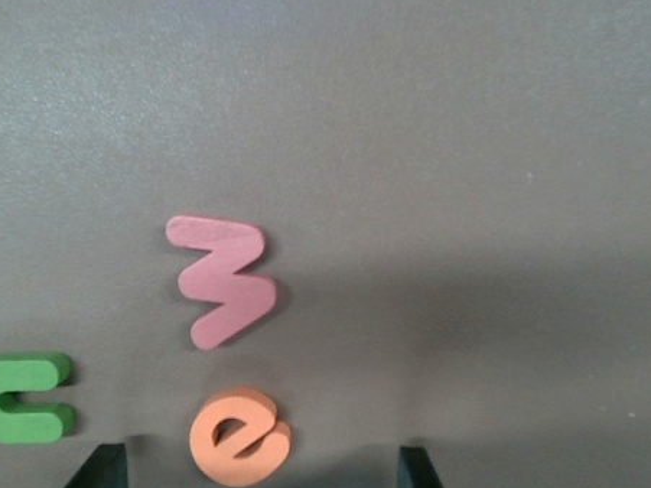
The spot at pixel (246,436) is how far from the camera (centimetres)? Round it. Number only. 15
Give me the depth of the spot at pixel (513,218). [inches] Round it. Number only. 6
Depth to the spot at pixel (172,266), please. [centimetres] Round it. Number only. 15
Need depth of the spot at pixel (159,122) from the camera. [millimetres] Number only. 148
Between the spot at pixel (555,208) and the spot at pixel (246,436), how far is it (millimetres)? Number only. 104
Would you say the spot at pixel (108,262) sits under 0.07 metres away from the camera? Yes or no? No
